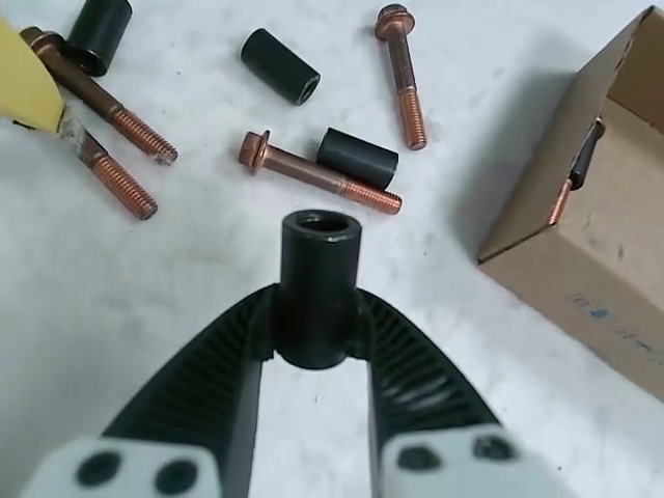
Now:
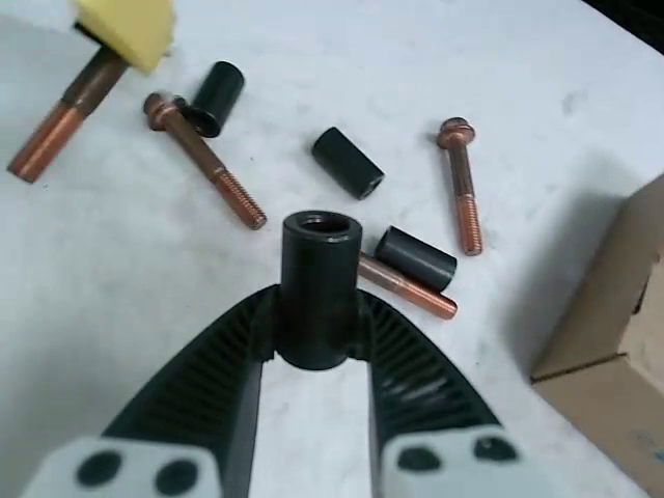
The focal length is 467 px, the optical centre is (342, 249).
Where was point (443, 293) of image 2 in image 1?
[387, 189]
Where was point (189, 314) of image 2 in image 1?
[134, 237]
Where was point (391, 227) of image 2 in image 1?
[330, 129]
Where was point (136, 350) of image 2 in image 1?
[85, 276]
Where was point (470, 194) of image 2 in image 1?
[412, 86]
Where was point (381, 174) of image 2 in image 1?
[316, 75]
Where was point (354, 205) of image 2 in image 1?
[292, 111]
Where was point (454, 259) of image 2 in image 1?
[397, 155]
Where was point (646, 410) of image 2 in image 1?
[579, 274]
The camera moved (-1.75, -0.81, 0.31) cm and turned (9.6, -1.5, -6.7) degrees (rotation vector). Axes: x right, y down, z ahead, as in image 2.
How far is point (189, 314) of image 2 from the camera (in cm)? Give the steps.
Match in image 1: (134, 237)
Lens distortion: small
Corrected for the turn = (134, 237) rotated by (-9.6, 1.5, 6.7) degrees = (146, 292)
Disparity in x = 146 - 189 = -43 px
Pixels from centre = 146 - 342 = -196 px
Depth = (focal length × move right - pixels from centre × move ahead) / disparity = (467 × (-1.75) - (-196) × 0.31) / (-43) = (-817.25 - (-60.76)) / (-43) = -756.49 / (-43) = 17.6 cm
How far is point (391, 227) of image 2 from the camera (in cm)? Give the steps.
Match in image 1: (330, 129)
Lens distortion: small
Corrected for the turn = (330, 129) rotated by (-9.6, 1.5, 6.7) degrees = (352, 210)
Disparity in x = 352 - 391 = -39 px
Pixels from centre = 352 - 342 = 10 px
Depth = (focal length × move right - pixels from centre × move ahead) / disparity = (467 × (-1.75) - 10 × 0.31) / (-39) = (-817.25 - 3.1) / (-39) = -820.35 / (-39) = 21.0 cm
